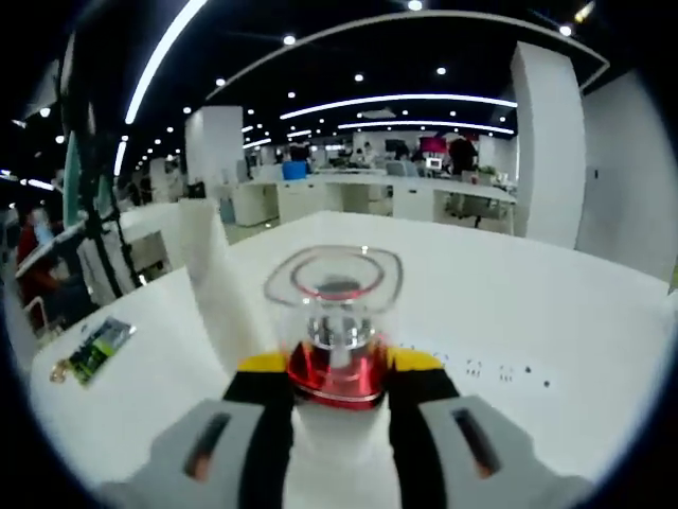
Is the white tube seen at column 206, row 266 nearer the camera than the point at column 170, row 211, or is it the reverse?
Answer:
The white tube seen at column 206, row 266
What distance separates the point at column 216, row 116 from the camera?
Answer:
Approximately 332.8 centimetres
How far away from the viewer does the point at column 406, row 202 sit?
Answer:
Approximately 194.3 centimetres
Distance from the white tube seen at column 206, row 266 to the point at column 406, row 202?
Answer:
Approximately 202.3 centimetres
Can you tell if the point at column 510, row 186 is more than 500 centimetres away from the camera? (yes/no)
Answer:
No
